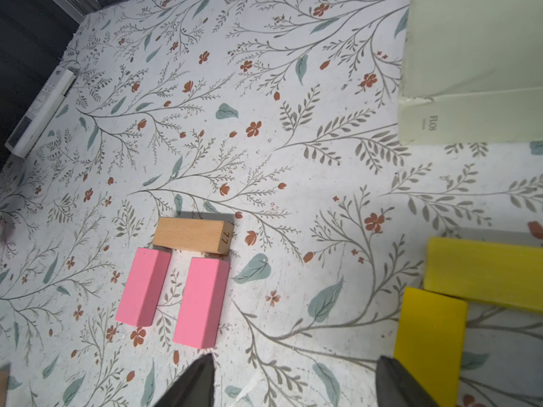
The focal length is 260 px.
> Which side, right or left, should the arm veer to deliberately nudge the pale green book?
right
> Suppose a camera move to centre the pale green book is too large. Which side of centre will the pale green book end up on, right or left?
left
> Were the photo printed and hung upside down on a wall, which of the tan block at (199, 235) or the pale green book would be seen nearer the ceiling?
the tan block
> If the photo were a map with north at the top, would the pale green book be south of the pink block at (196, 327)?
no
> Pulled directly away from the camera, would the pale green book lead the way ahead of the tan block at (199, 235)?
no
